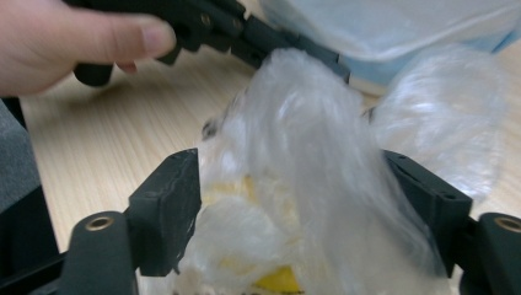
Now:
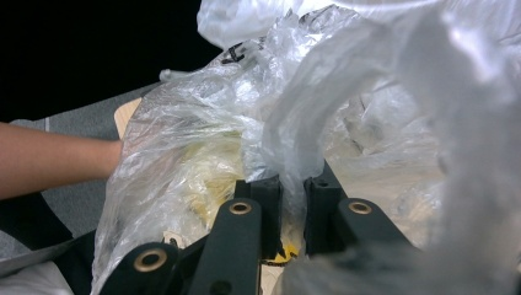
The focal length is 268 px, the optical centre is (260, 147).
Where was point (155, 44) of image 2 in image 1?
out of view
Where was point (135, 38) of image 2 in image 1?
out of view
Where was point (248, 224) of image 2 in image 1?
on the gripper
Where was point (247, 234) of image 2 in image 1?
on the gripper
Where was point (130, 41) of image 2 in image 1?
out of view
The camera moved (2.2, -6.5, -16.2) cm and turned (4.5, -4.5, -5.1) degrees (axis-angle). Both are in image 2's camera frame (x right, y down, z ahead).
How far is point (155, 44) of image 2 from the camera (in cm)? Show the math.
Match in image 1: out of view, so can't triangulate
Estimated depth ≈ 110.2 cm
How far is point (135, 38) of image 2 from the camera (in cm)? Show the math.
Match in image 1: out of view, so can't triangulate
Estimated depth ≈ 104.5 cm
